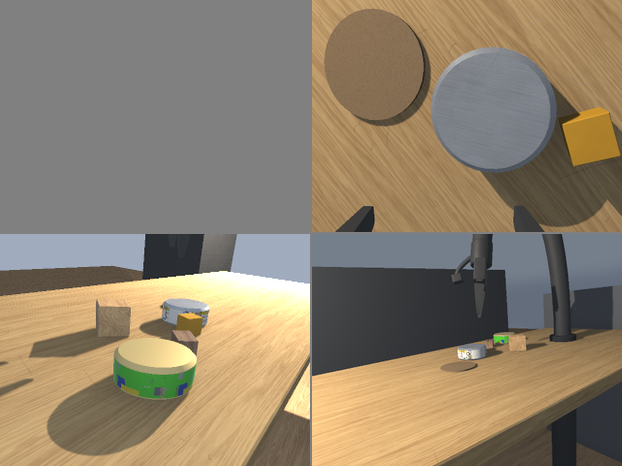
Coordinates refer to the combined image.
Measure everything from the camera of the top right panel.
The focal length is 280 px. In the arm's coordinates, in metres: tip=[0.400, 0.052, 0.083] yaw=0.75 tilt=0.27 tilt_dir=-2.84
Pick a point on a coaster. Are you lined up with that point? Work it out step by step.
Coaster: pixel (374, 64)
Where the gripper would land: (482, 154)
Error right in the picture ≈ -0.095 m
Error up in the picture ≈ 0.061 m
Picture right, in the arm's axes = (cos(yaw), sin(yaw)) = (cos(0.75), sin(0.75)) = (0.732, 0.682)
Picture up, in the arm's axes = (-sin(yaw), cos(yaw)) = (-0.682, 0.732)
Move = error right * picture right + error up * picture up = -0.095 * (0.732, 0.682) + 0.061 * (-0.682, 0.732) = (-0.111, -0.020) m
Goal = tip + move = (0.400, 0.052) + (-0.111, -0.020) = (0.289, 0.032) m
Length of the move = sqrt((-0.111)^2 + (-0.020)^2) = 0.113 m
Lined up (within 0.02 m)? 0.113 >= 0.02, so no
